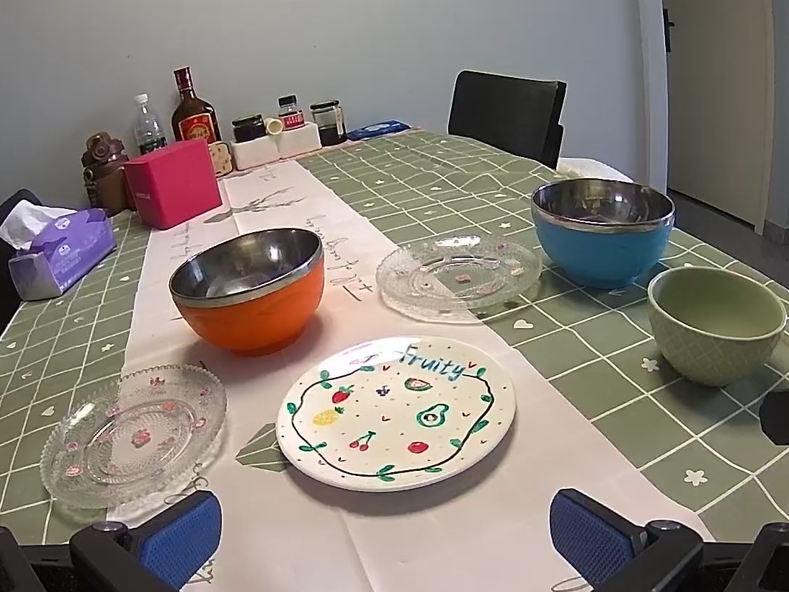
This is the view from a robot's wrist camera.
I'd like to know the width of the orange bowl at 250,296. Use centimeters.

11.4 cm

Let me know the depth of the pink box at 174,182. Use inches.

30.3 in

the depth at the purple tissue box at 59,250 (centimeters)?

63.7 cm

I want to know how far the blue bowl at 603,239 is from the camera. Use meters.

0.382 m

